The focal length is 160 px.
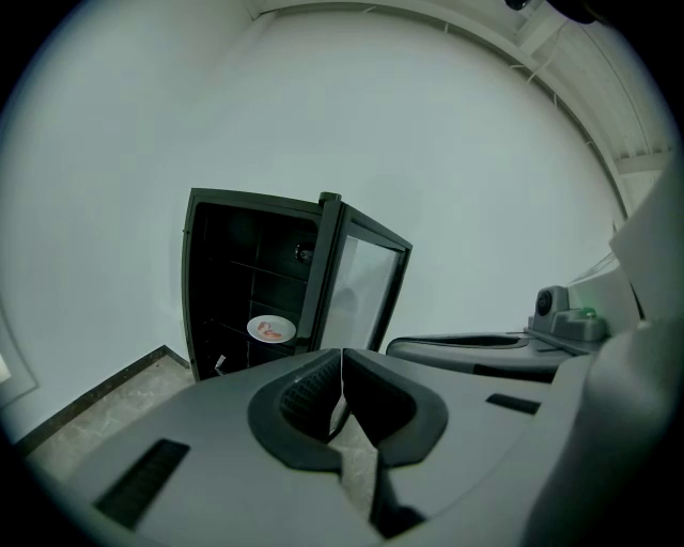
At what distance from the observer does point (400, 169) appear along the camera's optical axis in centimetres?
54.9

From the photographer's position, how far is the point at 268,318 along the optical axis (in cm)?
52.8

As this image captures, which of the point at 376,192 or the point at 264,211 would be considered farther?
the point at 376,192

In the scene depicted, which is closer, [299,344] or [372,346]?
[299,344]

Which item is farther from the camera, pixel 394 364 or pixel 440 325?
pixel 440 325

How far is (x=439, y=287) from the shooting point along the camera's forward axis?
1.929 ft

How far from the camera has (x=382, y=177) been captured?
559 millimetres

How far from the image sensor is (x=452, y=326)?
1.978 ft

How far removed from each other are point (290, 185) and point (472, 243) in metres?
0.78

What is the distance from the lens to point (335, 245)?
0.24 meters

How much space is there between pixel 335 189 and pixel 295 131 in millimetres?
343

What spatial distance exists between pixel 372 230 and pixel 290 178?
1.591ft

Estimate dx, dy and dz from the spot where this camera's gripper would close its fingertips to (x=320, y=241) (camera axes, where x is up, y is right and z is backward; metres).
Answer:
(0.102, -0.043, -0.136)

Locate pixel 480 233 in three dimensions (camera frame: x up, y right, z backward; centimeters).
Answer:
(16.7, 58.1, -54.9)

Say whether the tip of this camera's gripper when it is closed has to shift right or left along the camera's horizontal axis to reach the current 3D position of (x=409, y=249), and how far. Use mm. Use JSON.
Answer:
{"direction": "right", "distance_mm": 216}

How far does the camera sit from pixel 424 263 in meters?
0.58

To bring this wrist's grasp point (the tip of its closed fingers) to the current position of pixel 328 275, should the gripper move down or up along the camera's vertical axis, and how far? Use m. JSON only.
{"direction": "up", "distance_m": 0.050}

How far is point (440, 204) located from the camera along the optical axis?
551 mm

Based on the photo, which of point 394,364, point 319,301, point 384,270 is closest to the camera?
point 394,364

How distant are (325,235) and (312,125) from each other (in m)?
0.67

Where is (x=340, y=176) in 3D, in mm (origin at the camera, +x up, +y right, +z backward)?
(375, -8, -573)

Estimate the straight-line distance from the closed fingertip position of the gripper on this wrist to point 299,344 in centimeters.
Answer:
20.3

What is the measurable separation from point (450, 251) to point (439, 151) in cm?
43.4

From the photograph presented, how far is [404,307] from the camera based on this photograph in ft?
1.99

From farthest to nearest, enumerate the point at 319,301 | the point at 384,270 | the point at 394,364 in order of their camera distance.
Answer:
1. the point at 384,270
2. the point at 319,301
3. the point at 394,364

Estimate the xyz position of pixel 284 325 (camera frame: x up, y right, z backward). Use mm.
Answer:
(-181, -199, -525)

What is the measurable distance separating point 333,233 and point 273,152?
24.96 inches
